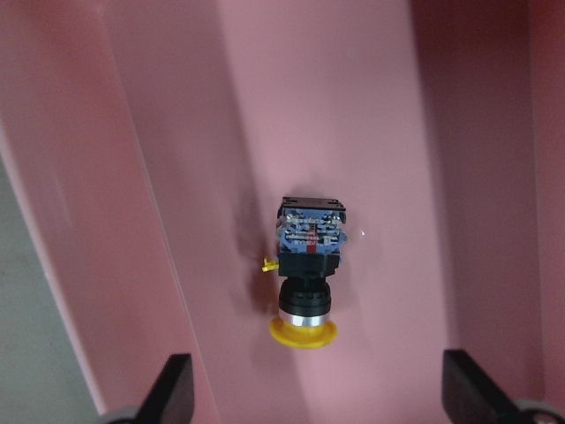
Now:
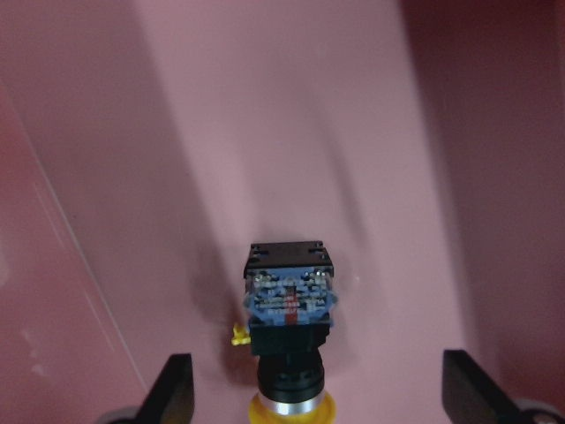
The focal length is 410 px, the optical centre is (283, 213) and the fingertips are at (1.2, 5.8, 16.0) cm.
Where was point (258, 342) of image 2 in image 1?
[285, 265]
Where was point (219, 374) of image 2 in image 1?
[246, 301]
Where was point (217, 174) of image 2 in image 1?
[263, 140]
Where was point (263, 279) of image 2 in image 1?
[293, 217]
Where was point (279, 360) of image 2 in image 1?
[298, 283]
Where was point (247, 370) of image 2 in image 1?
[268, 300]
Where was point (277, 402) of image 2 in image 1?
[293, 315]
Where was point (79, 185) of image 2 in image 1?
[158, 142]
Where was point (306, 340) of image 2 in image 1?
[320, 267]
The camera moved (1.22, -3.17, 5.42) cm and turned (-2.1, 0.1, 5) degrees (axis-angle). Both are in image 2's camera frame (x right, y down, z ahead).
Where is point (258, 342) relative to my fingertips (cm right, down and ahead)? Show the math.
Match in image 1: (285, 265)
Lens distortion: small
Corrected for the turn = (285, 265) rotated by (2.1, -0.1, -5) degrees = (288, 249)
Parallax in y = 249 - 342 = -93 px
Pixels from centre = 249 - 213 = 36 px
Depth = (focal length * move down - pixels from centre * move ahead) / parallax = (410 * (-3.17) - 36 * 5.42) / (-93) = (-1299.7 - 195.12) / (-93) = -1494.82 / (-93) = 16.1 cm
Right of the camera = (x - centre x) * depth / focal length = (258 - 283) * 16.1 / 410 = -1.0 cm
Down from the camera = (y - centre y) * depth / focal length = (342 - 213) * 16.1 / 410 = 5.1 cm
From the fingertips = (right, down, depth) - fingertips = (-1.0, 5.1, 16.1) - (1.2, 5.8, 16.0) = (-2.2, -0.7, 0.1) cm
Would the fingertips close on that exact spot? maybe
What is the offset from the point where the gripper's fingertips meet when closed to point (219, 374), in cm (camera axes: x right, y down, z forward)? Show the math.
Match in image 1: (246, 301)
Lens distortion: small
Corrected for the turn = (246, 301) rotated by (2.1, -0.1, -5) degrees = (253, 288)
Parallax in y = 288 - 374 = -86 px
Pixels from centre = 288 - 213 = 75 px
Depth = (focal length * move down - pixels from centre * move ahead) / parallax = (410 * (-3.17) - 75 * 5.42) / (-86) = (-1299.7 - 406.5) / (-86) = -1706.2 / (-86) = 19.8 cm
Right of the camera = (x - centre x) * depth / focal length = (219 - 283) * 19.8 / 410 = -3.1 cm
Down from the camera = (y - centre y) * depth / focal length = (374 - 213) * 19.8 / 410 = 7.8 cm
From the fingertips = (right, down, depth) - fingertips = (-3.1, 7.8, 19.8) - (1.2, 5.8, 16.0) = (-4.3, 2.0, 3.8) cm
Would the fingertips close on that exact spot? no
